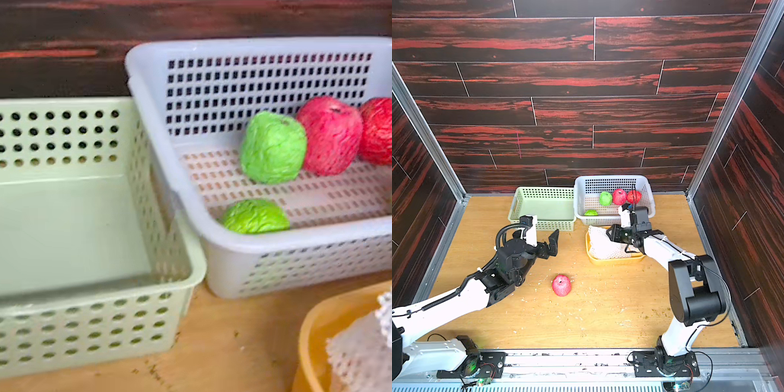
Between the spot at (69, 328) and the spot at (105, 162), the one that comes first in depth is the spot at (69, 328).
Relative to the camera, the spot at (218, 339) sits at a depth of 39.9 centimeters.
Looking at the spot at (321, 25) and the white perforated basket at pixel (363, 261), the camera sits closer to the white perforated basket at pixel (363, 261).
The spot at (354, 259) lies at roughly 42.1 centimeters from the camera.
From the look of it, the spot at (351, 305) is 37.0 centimeters from the camera.
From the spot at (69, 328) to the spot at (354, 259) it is 22.9 centimeters.
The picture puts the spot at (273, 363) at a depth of 39.5 centimeters.
